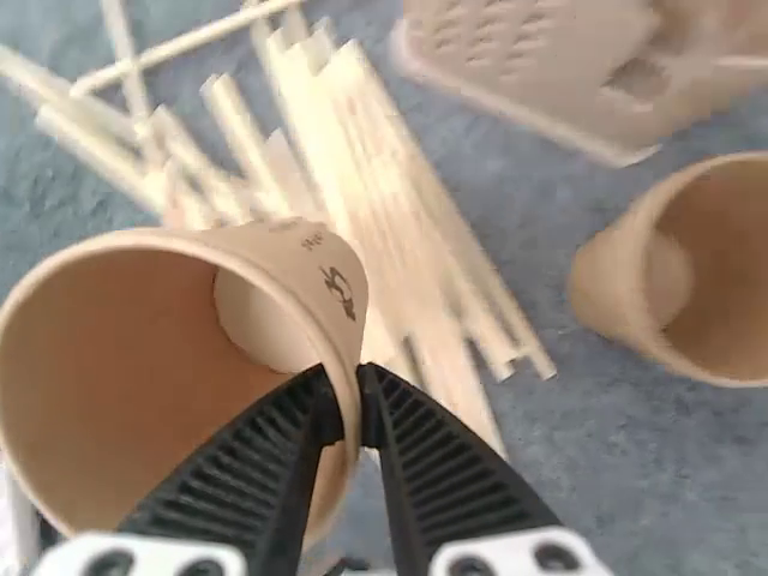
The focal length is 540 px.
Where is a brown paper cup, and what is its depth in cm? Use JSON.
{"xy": [670, 282], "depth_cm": 26.6}
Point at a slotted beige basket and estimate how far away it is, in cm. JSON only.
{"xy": [606, 77], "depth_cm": 20.5}
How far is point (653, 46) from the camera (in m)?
0.180
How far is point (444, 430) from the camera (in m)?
0.105
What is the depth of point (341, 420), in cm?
12.0
